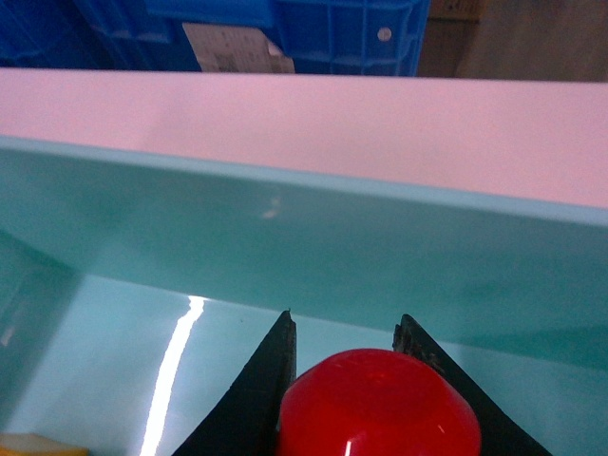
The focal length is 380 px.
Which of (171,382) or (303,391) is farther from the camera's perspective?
(171,382)

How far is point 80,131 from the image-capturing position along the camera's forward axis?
10.06 inches

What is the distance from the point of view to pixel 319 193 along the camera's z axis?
0.306 feet

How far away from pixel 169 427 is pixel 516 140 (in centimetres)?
23.7

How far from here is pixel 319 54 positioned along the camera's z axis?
312 mm

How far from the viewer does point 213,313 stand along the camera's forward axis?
184 mm

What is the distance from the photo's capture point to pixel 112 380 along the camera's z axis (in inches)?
6.85

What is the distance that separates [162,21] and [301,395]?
363 millimetres

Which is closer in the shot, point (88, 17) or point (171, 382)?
point (171, 382)

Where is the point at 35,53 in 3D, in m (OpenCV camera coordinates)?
(-0.255, -0.172, 0.353)

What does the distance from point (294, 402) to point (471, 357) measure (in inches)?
4.95

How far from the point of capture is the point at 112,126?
0.255 meters

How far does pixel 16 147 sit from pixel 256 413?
0.098 meters

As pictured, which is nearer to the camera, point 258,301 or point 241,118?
point 258,301

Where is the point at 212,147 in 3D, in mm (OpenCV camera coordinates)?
(-61, -57, 240)

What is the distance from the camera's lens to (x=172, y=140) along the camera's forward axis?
9.67 inches

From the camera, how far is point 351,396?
0.061 metres

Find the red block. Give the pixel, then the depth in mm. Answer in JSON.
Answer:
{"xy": [378, 405], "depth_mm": 59}
